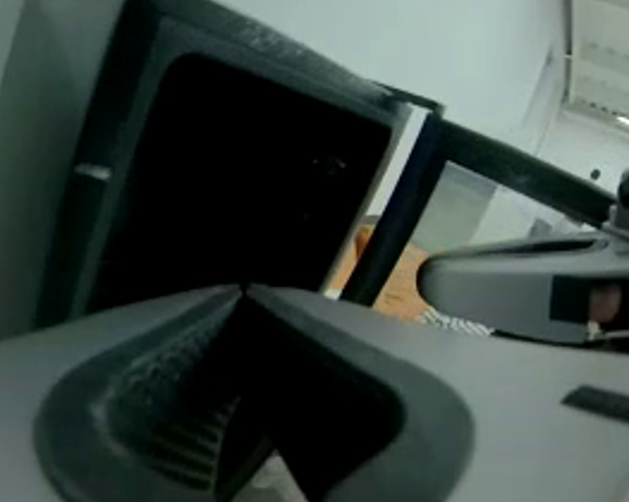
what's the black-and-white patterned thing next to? the grey arm part on the right
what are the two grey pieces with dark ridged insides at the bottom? the gripper's fingers
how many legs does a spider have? A spider has eight legs.
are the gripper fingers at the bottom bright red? No, they're grey with dark inner pads.
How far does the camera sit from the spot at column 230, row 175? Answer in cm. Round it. The depth is 50 cm.
